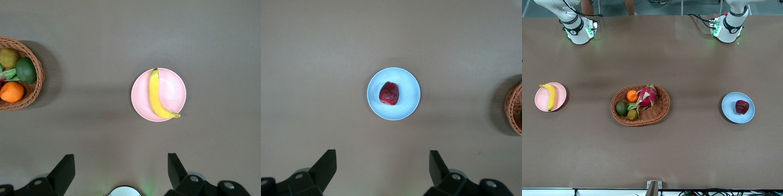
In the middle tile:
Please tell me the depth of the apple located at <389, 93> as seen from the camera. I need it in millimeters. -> 523 millimeters
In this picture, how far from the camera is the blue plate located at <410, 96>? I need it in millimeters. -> 606 millimeters
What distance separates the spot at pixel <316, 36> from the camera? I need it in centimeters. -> 58.3 centimeters
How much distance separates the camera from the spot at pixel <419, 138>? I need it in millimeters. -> 639 millimeters
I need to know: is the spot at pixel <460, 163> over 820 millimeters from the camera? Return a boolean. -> false
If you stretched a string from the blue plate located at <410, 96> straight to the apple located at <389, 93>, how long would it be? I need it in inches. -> 4.4 inches
